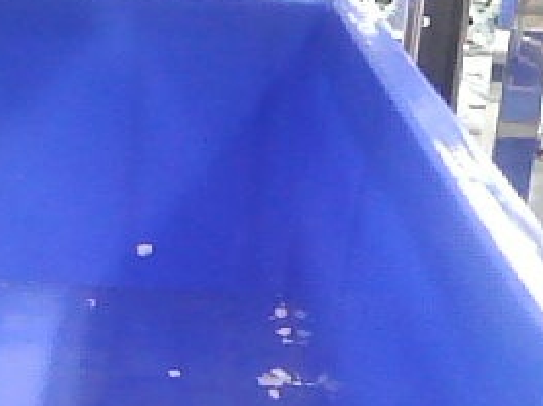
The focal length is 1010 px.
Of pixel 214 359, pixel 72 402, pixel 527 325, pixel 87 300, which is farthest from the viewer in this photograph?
pixel 87 300

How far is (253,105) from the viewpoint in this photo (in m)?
0.512

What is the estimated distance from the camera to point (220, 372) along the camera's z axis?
0.477 metres

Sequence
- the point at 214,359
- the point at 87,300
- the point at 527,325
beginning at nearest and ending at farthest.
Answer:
the point at 527,325
the point at 214,359
the point at 87,300

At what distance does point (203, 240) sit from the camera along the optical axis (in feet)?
1.757

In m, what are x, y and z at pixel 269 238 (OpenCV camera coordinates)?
(-0.001, 0.019, 0.536)

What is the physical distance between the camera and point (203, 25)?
0.495m

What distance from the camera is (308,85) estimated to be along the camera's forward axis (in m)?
0.497

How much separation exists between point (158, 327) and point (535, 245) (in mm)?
286

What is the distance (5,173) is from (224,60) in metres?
0.127

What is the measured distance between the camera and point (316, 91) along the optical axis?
1.605ft

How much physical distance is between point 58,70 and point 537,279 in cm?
31.7

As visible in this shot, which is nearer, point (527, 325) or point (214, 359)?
point (527, 325)

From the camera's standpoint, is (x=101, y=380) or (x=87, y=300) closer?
(x=101, y=380)

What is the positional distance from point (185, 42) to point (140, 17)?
0.082 ft

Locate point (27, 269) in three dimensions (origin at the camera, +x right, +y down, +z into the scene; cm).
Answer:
(-13.0, 3.6, 53.3)

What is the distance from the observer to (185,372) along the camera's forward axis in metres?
0.475

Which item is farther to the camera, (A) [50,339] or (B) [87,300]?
(B) [87,300]

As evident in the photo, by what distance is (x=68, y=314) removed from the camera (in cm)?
51.2

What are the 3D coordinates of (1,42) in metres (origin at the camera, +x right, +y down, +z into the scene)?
(-0.132, -0.080, 0.489)

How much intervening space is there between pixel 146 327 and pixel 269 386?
76mm

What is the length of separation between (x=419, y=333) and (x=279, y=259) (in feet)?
0.761

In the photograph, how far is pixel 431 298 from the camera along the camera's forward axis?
0.982ft
